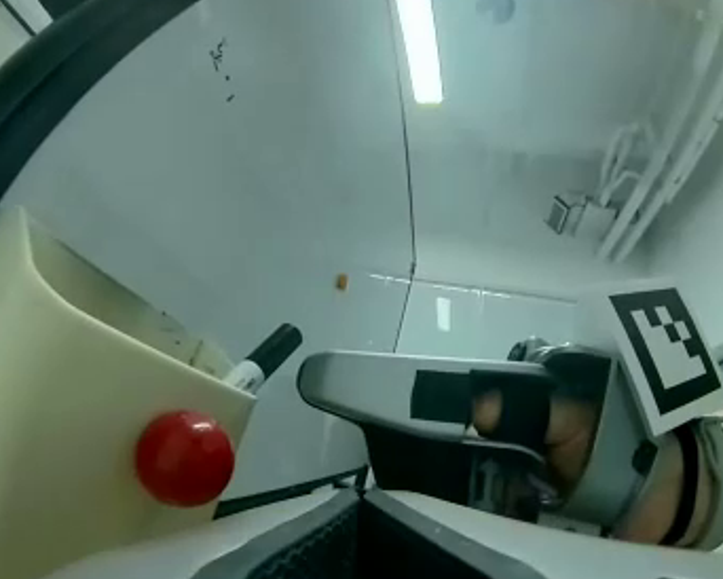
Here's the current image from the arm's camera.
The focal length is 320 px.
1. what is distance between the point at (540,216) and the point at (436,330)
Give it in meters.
1.57
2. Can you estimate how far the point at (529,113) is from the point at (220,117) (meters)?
3.02
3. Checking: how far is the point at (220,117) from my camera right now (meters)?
0.23
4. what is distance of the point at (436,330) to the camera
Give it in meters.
2.68
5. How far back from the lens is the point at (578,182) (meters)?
2.71
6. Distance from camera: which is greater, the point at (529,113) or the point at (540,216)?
point at (540,216)
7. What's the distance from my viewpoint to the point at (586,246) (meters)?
2.69
